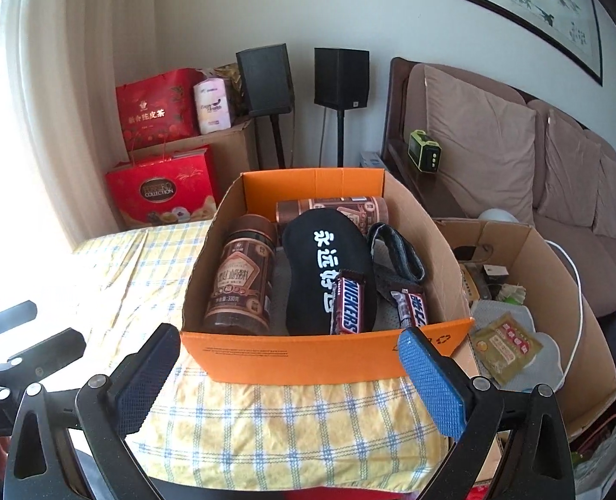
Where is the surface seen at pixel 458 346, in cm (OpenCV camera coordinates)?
(14.3, 9.0, 20.7)

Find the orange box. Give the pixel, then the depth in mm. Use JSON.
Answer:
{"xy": [296, 358], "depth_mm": 192}

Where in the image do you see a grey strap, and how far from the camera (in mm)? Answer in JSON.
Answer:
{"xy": [399, 252], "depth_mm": 294}

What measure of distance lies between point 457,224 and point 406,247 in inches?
5.44

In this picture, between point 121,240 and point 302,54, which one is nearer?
point 121,240

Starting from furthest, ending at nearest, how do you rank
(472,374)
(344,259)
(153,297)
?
(153,297)
(344,259)
(472,374)

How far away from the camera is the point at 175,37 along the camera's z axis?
67.4 cm

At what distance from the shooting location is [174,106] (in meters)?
0.572

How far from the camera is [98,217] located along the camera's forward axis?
512 mm

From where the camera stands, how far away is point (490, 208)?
0.734 m

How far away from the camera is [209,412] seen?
206mm

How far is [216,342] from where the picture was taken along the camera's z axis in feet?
0.578

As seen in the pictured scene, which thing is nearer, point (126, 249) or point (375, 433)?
point (375, 433)

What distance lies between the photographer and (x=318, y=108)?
0.925 metres

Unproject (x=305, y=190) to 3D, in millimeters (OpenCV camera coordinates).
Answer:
(-4, -96, 417)

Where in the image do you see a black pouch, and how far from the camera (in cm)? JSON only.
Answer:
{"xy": [326, 273], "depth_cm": 27.0}

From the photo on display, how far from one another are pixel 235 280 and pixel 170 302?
0.466ft

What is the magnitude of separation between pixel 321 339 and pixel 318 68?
885 mm

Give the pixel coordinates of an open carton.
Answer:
(554, 307)

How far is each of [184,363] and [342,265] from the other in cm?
20.3

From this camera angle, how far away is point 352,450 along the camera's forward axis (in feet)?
0.586
